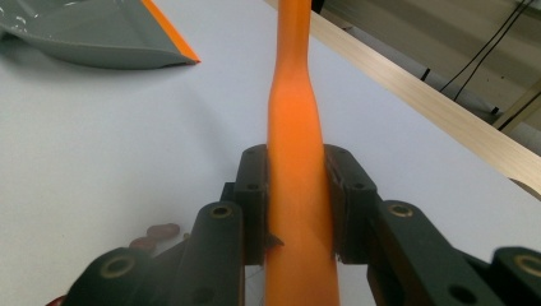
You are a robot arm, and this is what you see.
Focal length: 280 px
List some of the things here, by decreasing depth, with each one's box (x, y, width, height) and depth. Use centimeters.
1. gray dustpan: [0, 0, 199, 69]; 28.1 cm
2. reddish-brown bean: [147, 223, 33, 18]; 15.5 cm
3. reddish-brown bean: [129, 237, 28, 15]; 15.0 cm

